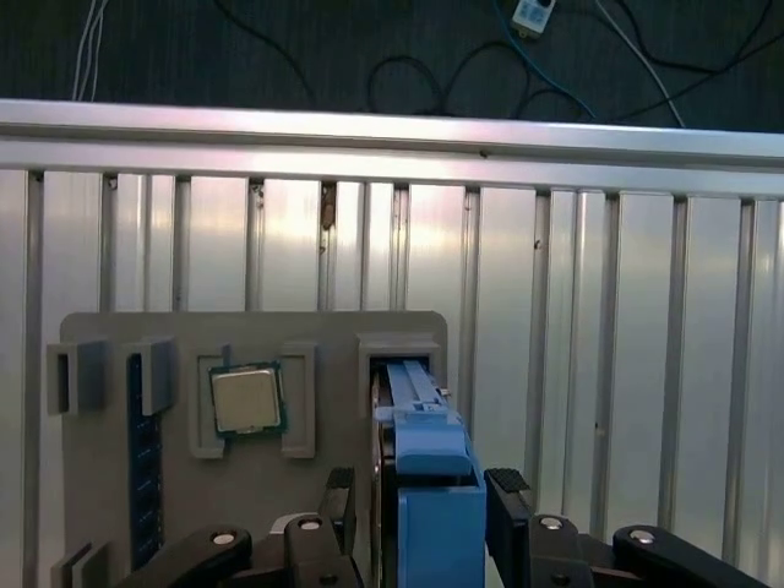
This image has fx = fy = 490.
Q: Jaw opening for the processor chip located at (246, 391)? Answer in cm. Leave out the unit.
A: 3.4
